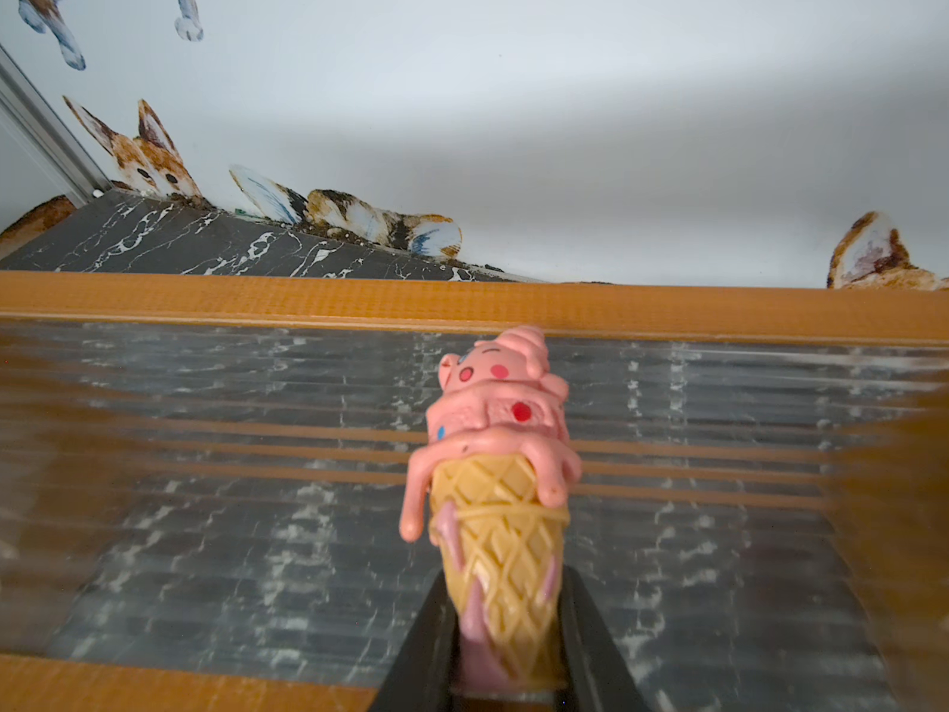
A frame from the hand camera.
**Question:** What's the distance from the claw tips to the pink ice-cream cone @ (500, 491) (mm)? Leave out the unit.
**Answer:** 33

